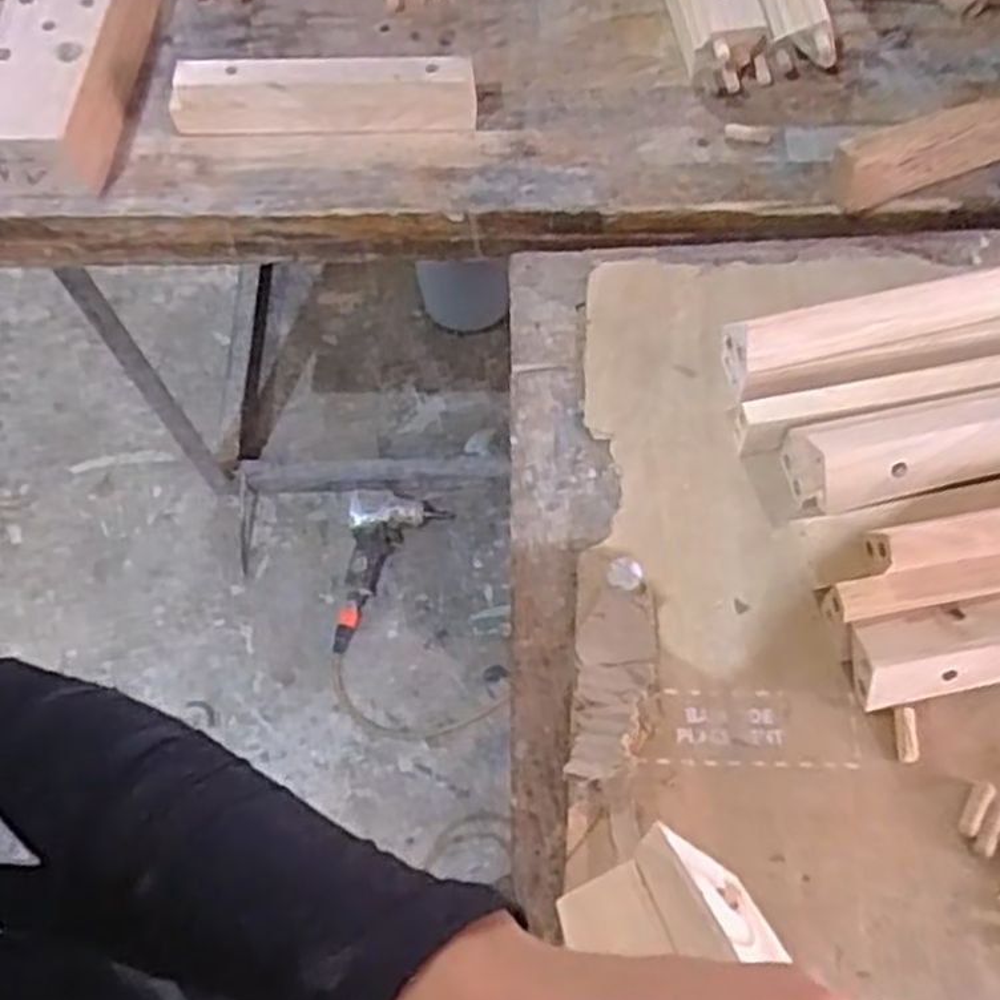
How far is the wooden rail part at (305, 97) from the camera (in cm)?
76.0
